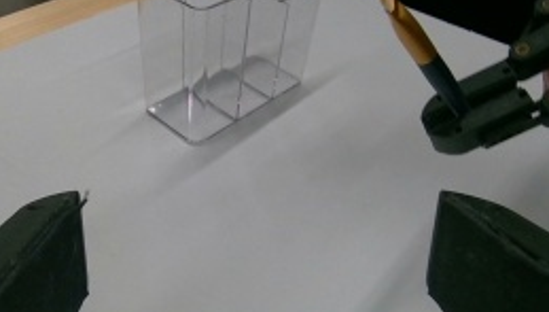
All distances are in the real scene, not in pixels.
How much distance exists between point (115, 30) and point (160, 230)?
244mm

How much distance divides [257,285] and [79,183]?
0.13m

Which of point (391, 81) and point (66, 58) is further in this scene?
point (391, 81)

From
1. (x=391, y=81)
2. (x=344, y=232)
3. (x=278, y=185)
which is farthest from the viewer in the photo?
(x=391, y=81)

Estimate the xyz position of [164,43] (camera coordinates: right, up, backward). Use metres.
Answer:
(-0.070, 0.071, -0.291)

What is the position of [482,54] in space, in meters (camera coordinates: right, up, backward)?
(0.195, 0.096, -0.477)

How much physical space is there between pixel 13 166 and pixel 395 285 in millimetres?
248

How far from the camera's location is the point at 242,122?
0.35 metres

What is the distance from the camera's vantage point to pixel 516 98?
20.4 centimetres

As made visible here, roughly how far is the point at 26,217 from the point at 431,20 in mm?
512

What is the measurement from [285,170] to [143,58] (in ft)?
0.41

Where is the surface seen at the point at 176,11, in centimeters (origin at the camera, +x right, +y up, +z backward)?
(-5.7, 8.3, -26.7)

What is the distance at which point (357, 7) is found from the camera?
1.723 ft

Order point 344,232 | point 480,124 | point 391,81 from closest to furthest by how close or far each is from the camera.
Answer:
point 480,124, point 344,232, point 391,81

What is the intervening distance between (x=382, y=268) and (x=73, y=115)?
0.24 meters

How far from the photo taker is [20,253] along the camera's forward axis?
66mm

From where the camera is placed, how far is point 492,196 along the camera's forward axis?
12.89 inches

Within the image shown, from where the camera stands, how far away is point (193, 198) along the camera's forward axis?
287 mm

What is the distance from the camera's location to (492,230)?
8.4 centimetres

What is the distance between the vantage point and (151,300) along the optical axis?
230 millimetres

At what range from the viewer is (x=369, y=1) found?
54.1 centimetres

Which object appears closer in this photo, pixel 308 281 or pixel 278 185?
pixel 308 281

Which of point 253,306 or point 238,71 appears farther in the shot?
point 238,71
